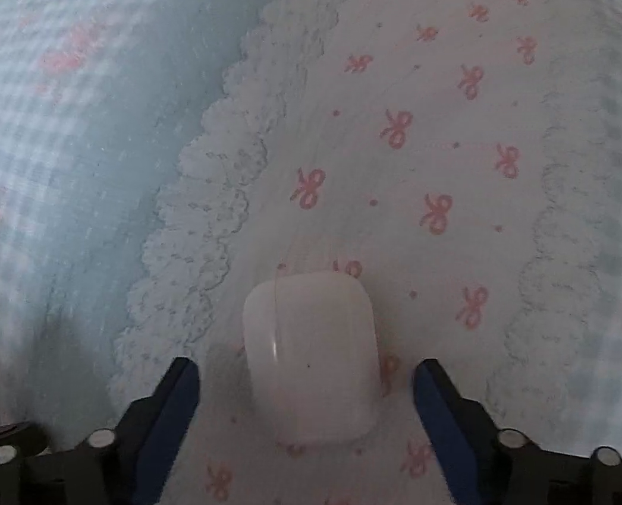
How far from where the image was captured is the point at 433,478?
0.358 ft

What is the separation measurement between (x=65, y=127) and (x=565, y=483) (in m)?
0.233

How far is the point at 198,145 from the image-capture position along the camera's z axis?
13.6cm

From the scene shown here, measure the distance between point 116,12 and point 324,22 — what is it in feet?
0.411

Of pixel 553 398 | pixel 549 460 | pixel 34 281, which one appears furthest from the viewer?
pixel 34 281

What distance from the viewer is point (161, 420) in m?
0.079

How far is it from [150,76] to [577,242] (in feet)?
0.654

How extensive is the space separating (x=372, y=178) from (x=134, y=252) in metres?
0.095

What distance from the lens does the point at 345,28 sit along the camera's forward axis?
0.460ft

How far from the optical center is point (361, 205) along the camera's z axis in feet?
0.415

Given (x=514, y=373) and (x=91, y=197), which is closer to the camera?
(x=514, y=373)

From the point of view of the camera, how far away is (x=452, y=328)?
0.117 meters

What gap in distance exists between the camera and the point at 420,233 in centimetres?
12.3

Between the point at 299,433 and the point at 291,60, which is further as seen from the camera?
the point at 291,60

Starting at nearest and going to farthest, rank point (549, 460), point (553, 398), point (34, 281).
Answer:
1. point (549, 460)
2. point (553, 398)
3. point (34, 281)

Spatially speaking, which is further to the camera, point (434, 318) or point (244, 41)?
point (244, 41)

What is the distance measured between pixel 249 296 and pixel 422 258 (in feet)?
0.200

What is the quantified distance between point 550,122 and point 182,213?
0.159m

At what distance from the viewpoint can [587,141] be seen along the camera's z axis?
12.3 centimetres

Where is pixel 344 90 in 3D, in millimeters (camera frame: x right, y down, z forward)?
(13, -65, 135)

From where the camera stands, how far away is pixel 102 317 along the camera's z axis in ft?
0.420

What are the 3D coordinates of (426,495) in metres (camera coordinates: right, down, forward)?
(0.044, 0.090, 0.108)

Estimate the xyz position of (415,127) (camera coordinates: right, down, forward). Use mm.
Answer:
(40, -48, 130)
